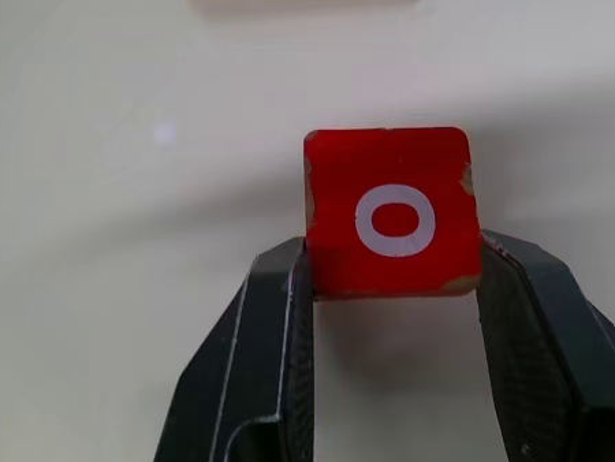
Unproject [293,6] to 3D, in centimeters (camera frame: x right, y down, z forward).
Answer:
(-0.3, -5.5, 13.2)

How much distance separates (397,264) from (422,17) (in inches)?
2.87

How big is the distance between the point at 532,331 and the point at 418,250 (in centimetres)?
2.8

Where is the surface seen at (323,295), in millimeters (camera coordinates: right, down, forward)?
(3, 11, 93)

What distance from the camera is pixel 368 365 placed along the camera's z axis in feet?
0.324

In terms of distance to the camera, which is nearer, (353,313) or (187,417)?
(187,417)

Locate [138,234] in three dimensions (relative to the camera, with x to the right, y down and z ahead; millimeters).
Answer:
(-34, 1, 113)

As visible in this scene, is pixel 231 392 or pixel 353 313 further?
pixel 353 313

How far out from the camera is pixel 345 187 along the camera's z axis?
0.098 m

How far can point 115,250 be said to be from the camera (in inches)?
4.39

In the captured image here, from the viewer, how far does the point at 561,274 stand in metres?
0.073

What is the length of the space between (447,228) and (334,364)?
3.2 cm

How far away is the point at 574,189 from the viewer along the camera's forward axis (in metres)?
0.112

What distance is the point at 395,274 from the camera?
9.1 centimetres

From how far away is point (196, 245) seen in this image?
112mm

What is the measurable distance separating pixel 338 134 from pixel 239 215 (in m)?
0.028

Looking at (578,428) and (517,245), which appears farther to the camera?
(517,245)

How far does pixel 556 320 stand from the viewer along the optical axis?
0.214ft

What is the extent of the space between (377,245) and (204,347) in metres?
0.038

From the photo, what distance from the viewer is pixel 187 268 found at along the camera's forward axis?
0.110 metres

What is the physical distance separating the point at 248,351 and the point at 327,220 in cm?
3.6
